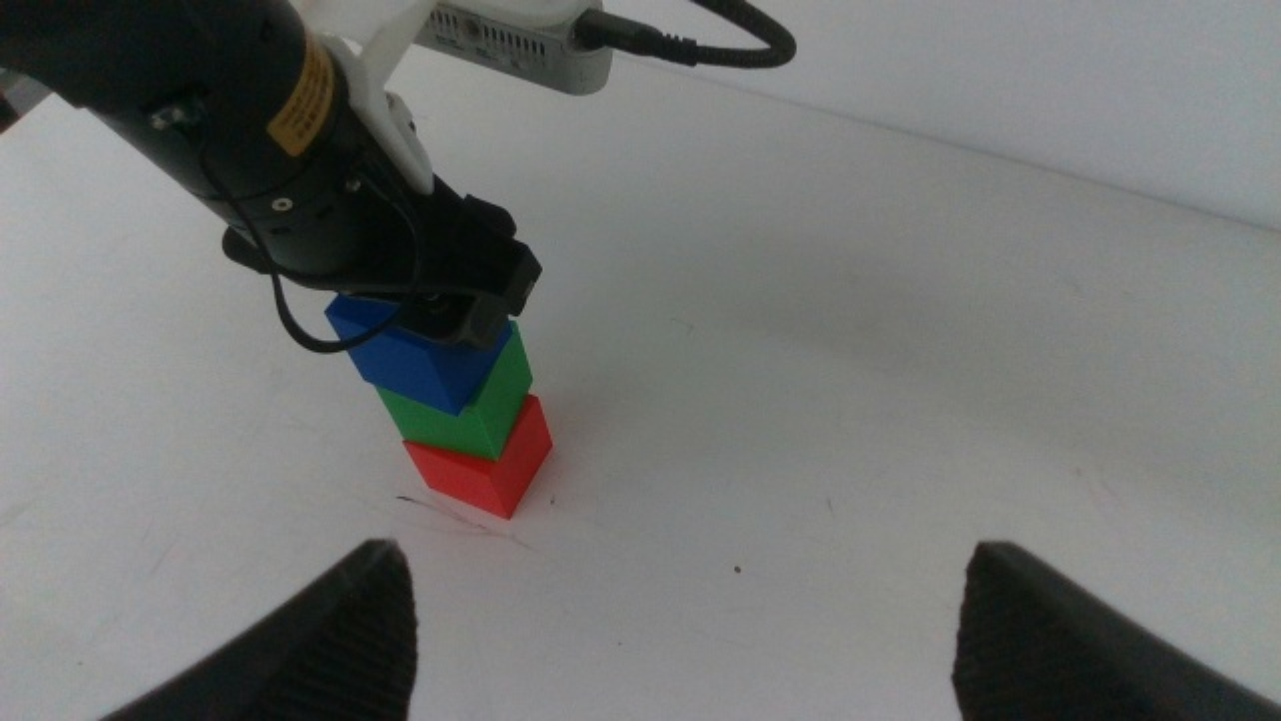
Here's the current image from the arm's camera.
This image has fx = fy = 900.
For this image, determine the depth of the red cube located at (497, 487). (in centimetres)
45.2
